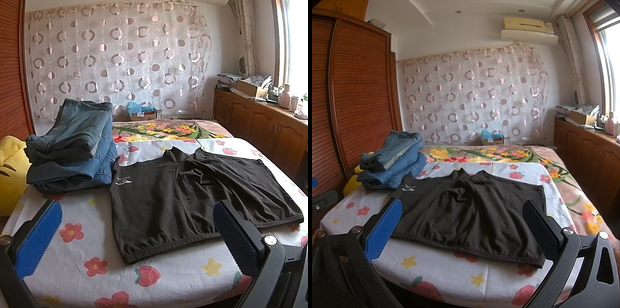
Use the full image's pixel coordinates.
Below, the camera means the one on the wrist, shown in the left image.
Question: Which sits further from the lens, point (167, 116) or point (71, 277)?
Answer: Farther: point (167, 116)

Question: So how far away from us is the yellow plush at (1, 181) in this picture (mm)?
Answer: Maybe 425 mm.

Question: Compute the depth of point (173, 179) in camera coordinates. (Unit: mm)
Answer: Approximately 386 mm.

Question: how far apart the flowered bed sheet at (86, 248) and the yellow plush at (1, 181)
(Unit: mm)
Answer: Roughly 438 mm in a straight line.

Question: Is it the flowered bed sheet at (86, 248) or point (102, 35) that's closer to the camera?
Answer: The flowered bed sheet at (86, 248) is nearer.

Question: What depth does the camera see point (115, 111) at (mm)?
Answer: Depth: 2097 mm.

